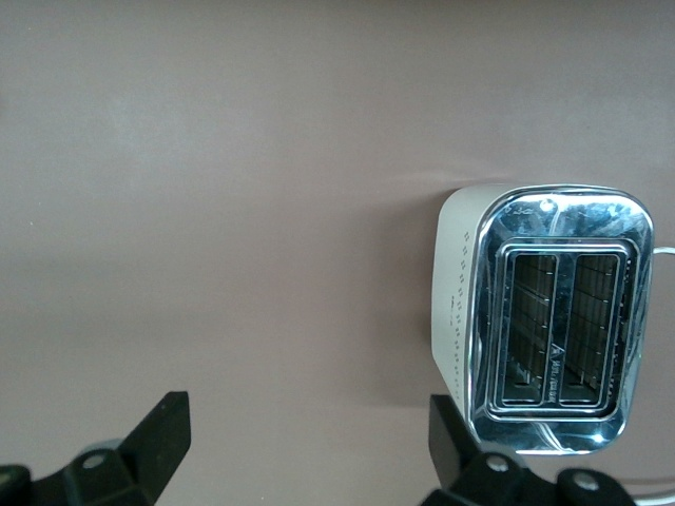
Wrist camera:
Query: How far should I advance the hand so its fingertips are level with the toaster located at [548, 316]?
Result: 18.6 centimetres
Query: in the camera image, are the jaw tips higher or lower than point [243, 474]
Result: higher
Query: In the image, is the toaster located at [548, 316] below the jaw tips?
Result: no
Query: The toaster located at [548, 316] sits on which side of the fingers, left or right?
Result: right
